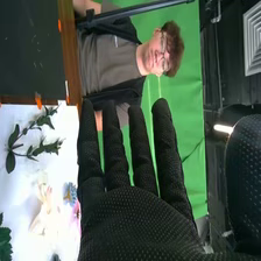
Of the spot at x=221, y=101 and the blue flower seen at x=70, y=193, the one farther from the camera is the spot at x=221, y=101.
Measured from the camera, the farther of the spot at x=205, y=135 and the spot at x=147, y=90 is the spot at x=205, y=135.
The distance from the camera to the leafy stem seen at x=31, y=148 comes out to 21.6 cm.
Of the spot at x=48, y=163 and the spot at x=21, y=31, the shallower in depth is the spot at x=21, y=31.
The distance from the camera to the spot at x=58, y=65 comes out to 33.3 cm.
